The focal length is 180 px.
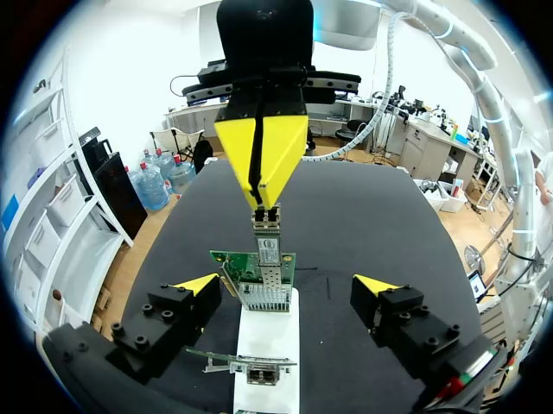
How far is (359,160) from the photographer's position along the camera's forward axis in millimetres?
2151

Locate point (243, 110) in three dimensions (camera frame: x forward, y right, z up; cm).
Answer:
(9.2, -2.4, 5.8)

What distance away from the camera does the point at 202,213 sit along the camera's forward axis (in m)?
0.38

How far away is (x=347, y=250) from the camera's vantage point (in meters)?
0.31

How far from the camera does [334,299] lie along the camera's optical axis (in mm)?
241

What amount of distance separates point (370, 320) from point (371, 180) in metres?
0.47

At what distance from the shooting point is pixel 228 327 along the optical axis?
0.21m

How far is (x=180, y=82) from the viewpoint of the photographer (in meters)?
1.90

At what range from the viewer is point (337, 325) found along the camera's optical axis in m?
0.21

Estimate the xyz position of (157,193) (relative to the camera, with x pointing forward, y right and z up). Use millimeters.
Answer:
(1399, -1196, 163)

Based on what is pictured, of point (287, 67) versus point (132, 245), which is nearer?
point (287, 67)

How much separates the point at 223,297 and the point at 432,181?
2.19 metres

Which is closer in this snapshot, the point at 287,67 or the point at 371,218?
the point at 287,67

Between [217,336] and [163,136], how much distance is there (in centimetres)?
203.5

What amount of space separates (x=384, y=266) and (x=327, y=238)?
12.1 cm

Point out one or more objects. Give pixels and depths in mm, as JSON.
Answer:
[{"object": "network port", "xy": [270, 275], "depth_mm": 139}, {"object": "optical module", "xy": [267, 246], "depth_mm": 116}, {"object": "card", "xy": [231, 264], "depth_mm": 136}]

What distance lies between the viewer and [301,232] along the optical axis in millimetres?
339

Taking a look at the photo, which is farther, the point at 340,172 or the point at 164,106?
the point at 164,106
